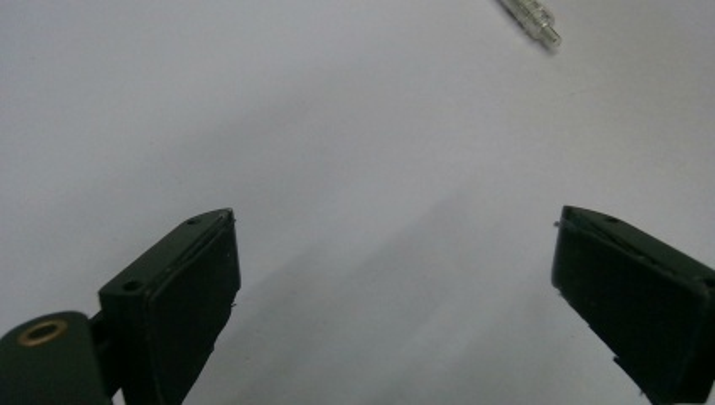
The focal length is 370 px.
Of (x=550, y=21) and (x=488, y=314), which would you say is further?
(x=550, y=21)

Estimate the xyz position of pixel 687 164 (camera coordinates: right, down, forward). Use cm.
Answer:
(14.5, -1.7, 16.0)

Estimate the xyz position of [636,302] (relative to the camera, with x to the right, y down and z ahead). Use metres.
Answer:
(0.054, 0.019, 0.070)

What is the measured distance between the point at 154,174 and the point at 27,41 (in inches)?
4.01

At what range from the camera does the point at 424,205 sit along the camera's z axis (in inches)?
5.63

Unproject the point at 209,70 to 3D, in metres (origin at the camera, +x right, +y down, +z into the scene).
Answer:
(-0.068, -0.061, 0.168)

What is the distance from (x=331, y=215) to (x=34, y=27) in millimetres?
173

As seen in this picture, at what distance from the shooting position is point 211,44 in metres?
0.17

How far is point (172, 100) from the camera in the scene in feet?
0.52

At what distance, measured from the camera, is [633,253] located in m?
0.07

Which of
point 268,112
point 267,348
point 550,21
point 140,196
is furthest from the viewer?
point 550,21

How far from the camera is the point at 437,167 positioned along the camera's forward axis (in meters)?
0.15

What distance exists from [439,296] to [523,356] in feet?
0.11

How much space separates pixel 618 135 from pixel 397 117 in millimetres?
101

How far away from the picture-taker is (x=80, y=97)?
0.515 ft

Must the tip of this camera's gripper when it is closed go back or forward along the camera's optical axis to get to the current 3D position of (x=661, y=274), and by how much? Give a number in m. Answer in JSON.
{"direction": "back", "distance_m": 0.049}

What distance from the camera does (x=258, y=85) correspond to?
0.17 metres

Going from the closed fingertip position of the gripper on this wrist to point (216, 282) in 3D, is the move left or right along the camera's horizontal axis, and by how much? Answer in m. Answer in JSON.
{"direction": "left", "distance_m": 0.041}

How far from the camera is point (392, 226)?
0.14m

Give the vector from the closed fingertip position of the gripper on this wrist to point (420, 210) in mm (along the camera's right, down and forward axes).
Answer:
(15, -5, 28)

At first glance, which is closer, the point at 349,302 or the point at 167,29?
the point at 349,302

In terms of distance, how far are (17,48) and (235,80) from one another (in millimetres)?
102

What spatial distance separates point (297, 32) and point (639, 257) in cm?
17.0

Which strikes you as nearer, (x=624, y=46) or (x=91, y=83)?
(x=91, y=83)

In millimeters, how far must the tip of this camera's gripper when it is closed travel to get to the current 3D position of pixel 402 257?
24

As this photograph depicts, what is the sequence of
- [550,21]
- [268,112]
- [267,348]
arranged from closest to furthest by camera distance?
[267,348], [268,112], [550,21]

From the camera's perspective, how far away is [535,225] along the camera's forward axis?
5.59 inches
